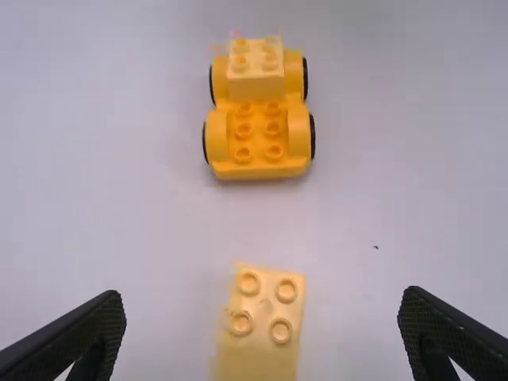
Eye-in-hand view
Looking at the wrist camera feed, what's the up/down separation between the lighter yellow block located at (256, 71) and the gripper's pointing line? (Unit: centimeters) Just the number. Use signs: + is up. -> +5.8
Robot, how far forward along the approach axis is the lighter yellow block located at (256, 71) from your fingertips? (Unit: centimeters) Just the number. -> 11.2
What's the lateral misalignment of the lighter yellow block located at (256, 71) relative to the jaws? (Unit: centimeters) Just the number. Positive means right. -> -0.3
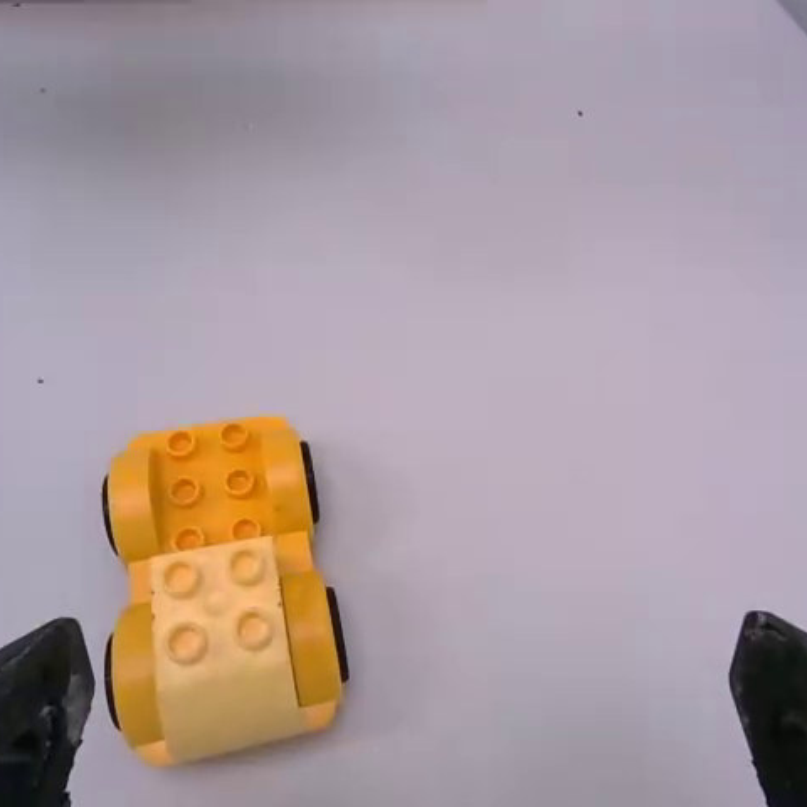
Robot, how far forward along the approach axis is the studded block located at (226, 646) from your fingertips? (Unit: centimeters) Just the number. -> 4.7
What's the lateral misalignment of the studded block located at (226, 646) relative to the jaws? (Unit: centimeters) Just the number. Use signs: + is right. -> -4.5
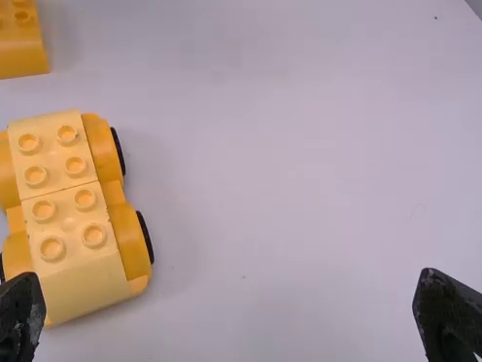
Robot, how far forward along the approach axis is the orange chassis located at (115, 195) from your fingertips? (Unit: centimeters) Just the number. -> 8.1
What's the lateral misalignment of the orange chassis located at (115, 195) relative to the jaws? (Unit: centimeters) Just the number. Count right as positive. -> -5.4
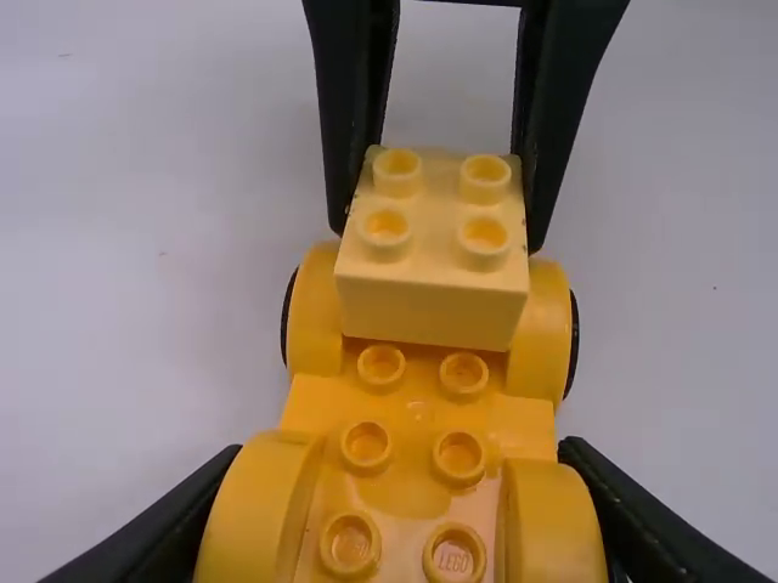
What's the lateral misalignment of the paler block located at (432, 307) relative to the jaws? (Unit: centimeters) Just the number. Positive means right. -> +0.5
